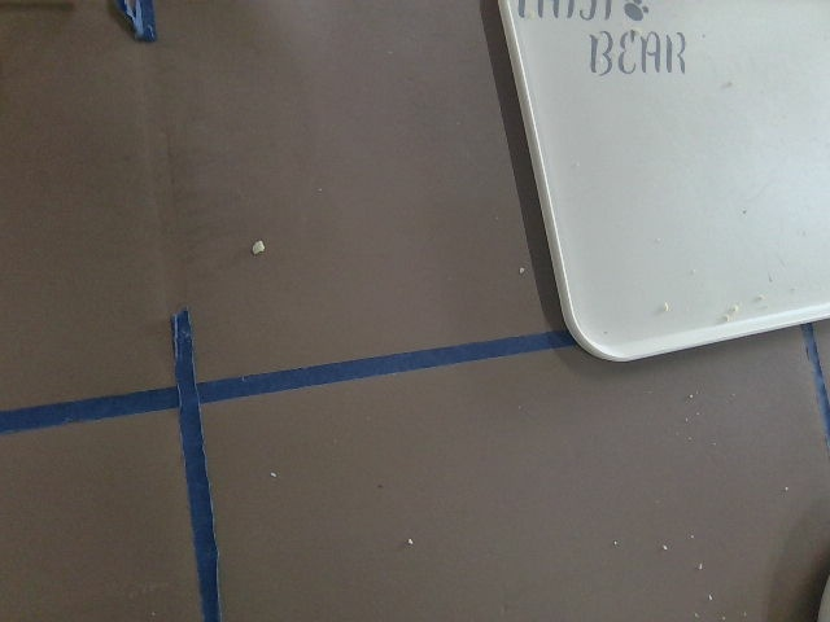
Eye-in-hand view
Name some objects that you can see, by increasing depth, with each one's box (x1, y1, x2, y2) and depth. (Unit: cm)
1. blue tape strip: [0, 387, 179, 434], 25.9 cm
2. blue tape strip: [172, 310, 220, 622], 28.0 cm
3. blue tape strip: [198, 332, 576, 403], 28.4 cm
4. white plastic tray: [501, 0, 830, 360], 39.5 cm

